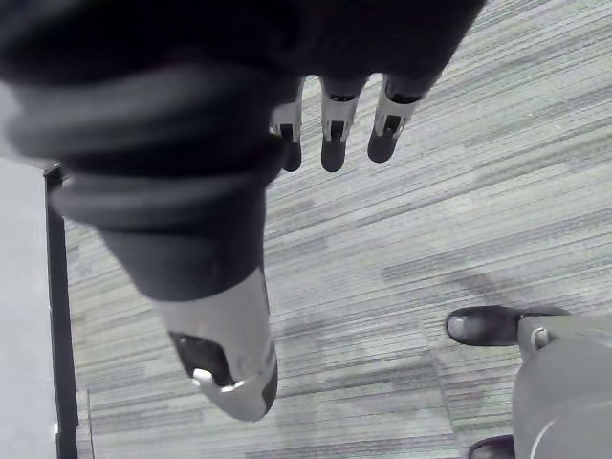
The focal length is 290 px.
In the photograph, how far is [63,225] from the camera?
3.142 ft

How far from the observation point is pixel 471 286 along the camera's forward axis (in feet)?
1.700

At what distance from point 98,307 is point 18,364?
0.736 feet

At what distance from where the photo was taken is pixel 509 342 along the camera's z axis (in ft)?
1.530

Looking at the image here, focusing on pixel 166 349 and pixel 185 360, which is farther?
pixel 166 349

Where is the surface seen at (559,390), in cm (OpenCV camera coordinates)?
(18.1, 10.4, 19.5)

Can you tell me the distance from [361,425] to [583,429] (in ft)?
1.488

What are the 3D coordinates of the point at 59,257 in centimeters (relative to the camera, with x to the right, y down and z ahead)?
(-76.1, 5.7, 91.8)

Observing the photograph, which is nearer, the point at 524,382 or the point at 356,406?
the point at 524,382

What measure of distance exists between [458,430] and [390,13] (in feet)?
2.039

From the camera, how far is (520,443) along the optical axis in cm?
19.8

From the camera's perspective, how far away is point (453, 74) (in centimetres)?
60.1

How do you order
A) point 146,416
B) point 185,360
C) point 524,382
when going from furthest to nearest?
point 146,416, point 524,382, point 185,360

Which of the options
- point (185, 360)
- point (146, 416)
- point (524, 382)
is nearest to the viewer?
point (185, 360)

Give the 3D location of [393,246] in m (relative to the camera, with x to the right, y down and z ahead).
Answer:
(0.191, 0.012, 0.576)

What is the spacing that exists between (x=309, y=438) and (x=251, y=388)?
604 millimetres

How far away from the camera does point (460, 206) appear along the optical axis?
0.548 metres

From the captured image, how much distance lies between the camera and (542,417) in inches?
7.46

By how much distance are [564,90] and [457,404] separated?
0.600m

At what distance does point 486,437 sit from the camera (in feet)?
1.547

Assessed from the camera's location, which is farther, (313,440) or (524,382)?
(313,440)

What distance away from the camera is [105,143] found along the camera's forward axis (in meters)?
0.047

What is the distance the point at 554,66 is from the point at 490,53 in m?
0.117
